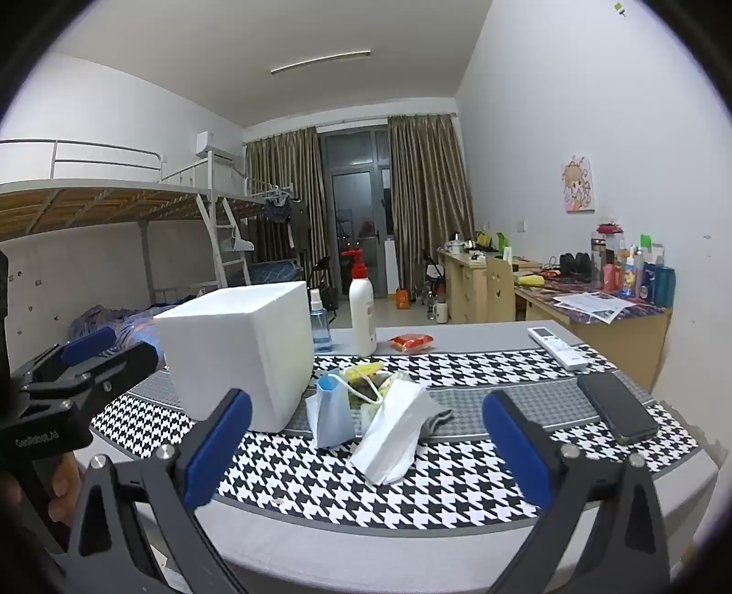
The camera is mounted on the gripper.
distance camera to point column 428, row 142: 3.37 metres.
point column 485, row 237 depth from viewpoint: 2.83 metres.
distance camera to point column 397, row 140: 3.42 metres.
